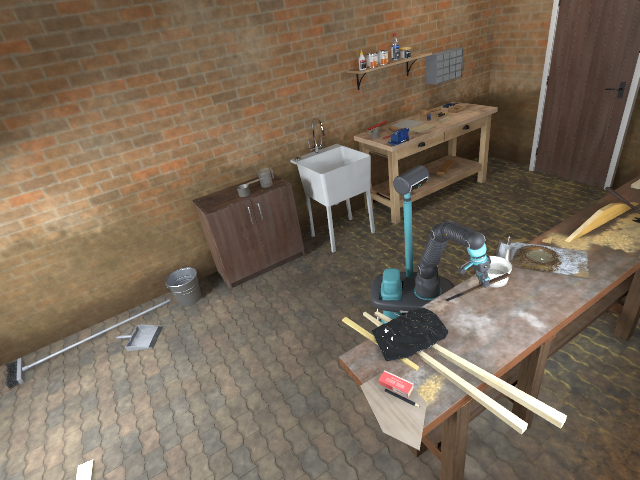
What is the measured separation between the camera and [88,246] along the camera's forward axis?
3109mm

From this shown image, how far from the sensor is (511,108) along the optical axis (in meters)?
4.701

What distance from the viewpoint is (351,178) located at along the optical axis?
3.499 meters

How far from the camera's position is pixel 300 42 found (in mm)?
3369

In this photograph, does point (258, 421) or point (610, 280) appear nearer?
point (610, 280)

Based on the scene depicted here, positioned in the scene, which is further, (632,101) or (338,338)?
(632,101)

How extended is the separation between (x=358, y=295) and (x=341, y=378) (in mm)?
833

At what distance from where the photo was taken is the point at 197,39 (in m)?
2.944

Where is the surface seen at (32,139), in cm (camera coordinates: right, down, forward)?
(-201.6, -70.5, 265.5)

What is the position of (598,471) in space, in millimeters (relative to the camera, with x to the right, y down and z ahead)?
(1348, 1121, 1833)

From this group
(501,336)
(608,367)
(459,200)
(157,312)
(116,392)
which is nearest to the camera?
(501,336)

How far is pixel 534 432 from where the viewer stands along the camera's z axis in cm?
203.2

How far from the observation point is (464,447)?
1.660 meters

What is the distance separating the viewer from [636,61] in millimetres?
3405

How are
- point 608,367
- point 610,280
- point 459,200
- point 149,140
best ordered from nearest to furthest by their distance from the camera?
1. point 610,280
2. point 608,367
3. point 149,140
4. point 459,200

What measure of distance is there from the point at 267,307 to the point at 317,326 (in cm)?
52.2

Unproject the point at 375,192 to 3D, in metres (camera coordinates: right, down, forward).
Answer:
(0.646, -0.553, 4.410)

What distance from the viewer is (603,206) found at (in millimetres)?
2318

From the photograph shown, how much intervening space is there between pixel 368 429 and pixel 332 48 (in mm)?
3196

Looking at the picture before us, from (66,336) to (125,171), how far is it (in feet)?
5.097

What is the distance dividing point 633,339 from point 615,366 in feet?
0.962

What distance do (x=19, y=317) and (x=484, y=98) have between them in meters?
5.469

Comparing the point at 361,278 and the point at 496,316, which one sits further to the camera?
the point at 361,278
